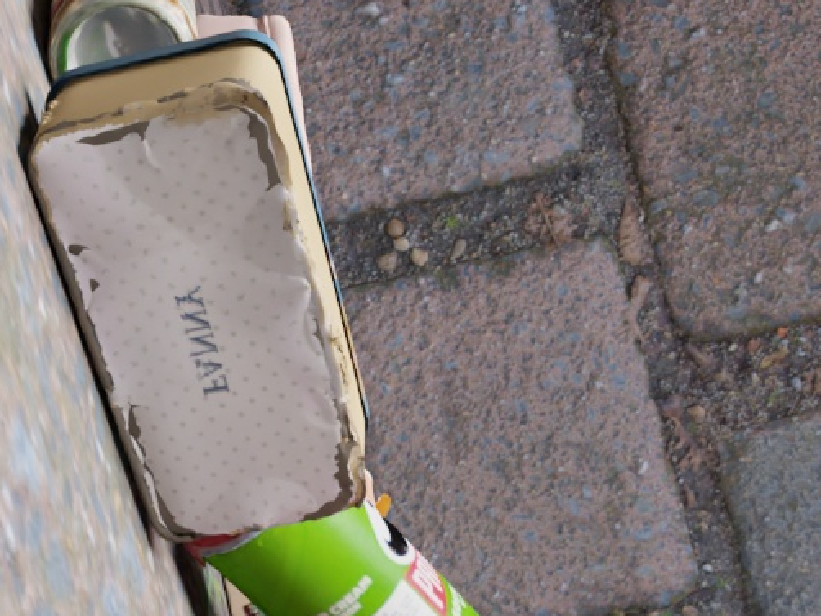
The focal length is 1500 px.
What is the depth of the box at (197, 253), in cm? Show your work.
Edges: (142, 52), (256, 528)
True span ~ 17.1 cm
Span in the image = sqrt((256 - 142)**2 + (528 - 52)**2) = 489 px
Distance = focal length * true span / span in the image = 1500 * 17.1 / 489 = 52.5 cm
